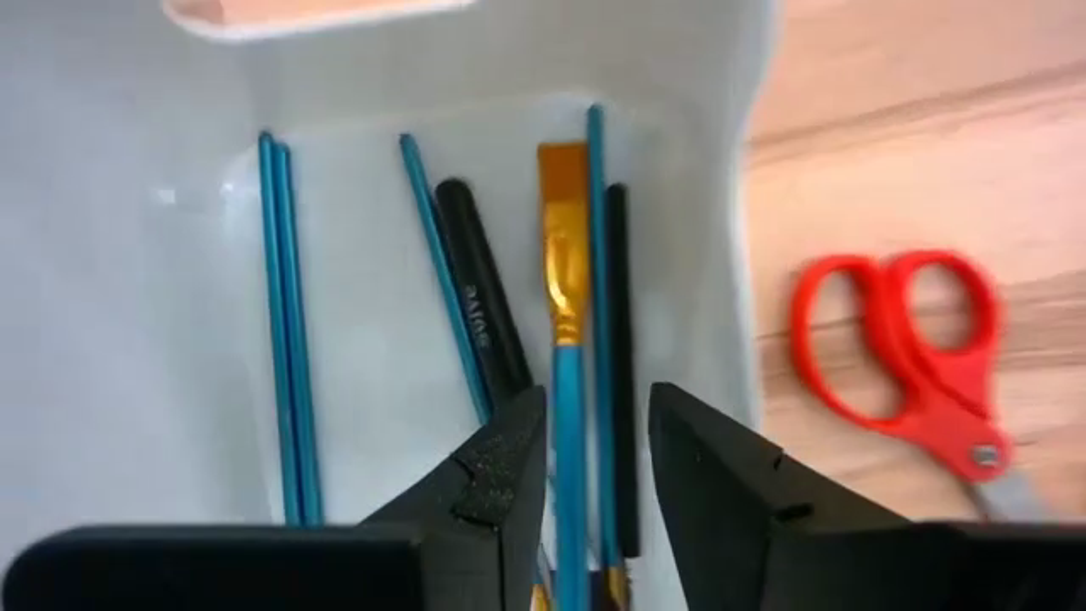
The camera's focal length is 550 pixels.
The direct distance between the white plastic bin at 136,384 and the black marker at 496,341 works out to 9.5 cm.
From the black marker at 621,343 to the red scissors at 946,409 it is 9.3 cm.
